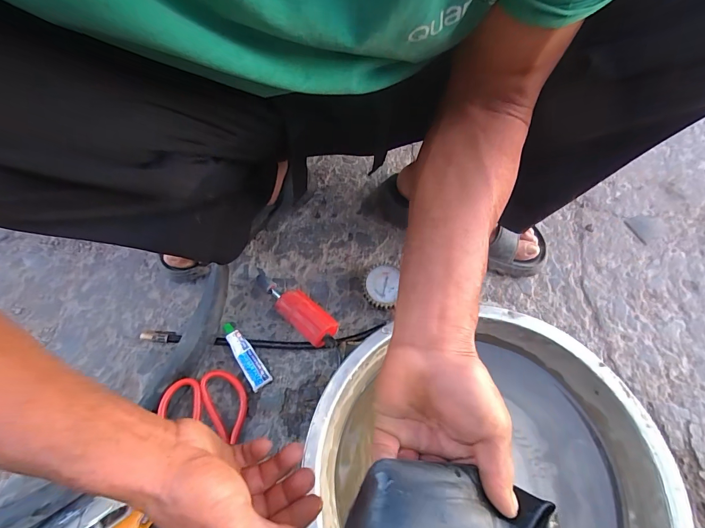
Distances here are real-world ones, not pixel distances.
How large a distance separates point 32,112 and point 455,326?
0.295m

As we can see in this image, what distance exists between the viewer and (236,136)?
33.4 cm

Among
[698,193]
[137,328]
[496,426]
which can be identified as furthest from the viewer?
[698,193]

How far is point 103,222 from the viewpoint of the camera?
325mm

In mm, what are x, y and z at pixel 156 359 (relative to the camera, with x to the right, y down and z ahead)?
(-276, 135, 504)

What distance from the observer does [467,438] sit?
0.252 meters

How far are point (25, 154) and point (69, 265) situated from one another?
0.457 metres

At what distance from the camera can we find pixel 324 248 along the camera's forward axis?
591mm

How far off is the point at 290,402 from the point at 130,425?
26.8 centimetres

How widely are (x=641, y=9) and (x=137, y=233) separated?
1.523 ft

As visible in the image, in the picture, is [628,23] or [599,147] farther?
[599,147]

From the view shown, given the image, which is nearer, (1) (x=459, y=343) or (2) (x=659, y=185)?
(1) (x=459, y=343)

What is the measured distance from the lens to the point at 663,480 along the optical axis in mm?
371

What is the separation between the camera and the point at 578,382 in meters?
0.433

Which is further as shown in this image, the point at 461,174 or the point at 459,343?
the point at 461,174

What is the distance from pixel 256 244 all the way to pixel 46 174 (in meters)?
0.378

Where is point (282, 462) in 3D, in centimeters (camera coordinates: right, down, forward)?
(-6.0, 16.9, 30.5)

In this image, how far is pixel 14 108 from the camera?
19.3 centimetres

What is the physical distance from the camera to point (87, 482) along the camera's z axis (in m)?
0.210

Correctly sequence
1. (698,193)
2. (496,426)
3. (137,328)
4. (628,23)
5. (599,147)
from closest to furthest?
(496,426) → (628,23) → (599,147) → (137,328) → (698,193)

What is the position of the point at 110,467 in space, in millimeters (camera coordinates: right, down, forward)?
(-145, 122, 214)

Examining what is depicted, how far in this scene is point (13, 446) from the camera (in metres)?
0.202
